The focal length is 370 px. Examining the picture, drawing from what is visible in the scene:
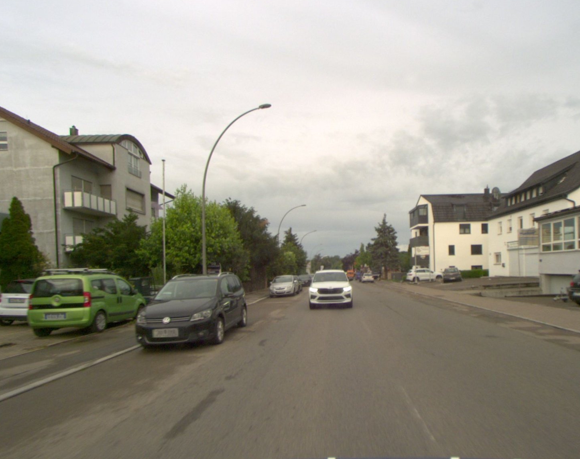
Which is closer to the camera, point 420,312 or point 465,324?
point 465,324

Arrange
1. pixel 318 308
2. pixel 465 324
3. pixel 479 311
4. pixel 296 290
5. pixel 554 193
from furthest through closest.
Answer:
pixel 554 193 → pixel 296 290 → pixel 318 308 → pixel 479 311 → pixel 465 324

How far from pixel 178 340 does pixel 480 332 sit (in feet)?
25.1

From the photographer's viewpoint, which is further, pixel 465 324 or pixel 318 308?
pixel 318 308

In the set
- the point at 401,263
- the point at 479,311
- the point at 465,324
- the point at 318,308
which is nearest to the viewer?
the point at 465,324

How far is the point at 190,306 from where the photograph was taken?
27.3 feet

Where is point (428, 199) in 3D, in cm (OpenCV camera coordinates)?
(2014, -426, 5108)

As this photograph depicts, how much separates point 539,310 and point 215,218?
18.4m

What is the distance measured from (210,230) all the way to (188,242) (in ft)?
5.00

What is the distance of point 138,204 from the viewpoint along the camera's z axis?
105 feet

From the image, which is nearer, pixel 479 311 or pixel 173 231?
pixel 479 311

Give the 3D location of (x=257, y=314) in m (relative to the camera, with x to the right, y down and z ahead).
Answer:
(-1.22, 3.56, 14.98)

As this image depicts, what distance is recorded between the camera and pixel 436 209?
47916 mm

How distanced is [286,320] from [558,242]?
17879 mm

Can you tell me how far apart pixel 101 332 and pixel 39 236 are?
56.9 feet

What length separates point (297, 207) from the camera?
45607mm

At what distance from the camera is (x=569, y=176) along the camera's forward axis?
3008cm

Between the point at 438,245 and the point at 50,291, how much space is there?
4454 centimetres

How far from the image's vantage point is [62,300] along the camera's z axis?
1036 cm

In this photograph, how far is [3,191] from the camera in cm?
2528

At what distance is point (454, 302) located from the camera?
59.6 feet

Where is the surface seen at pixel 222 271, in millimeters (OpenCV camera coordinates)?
(-4132, 2807, 23991)

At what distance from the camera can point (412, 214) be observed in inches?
2126
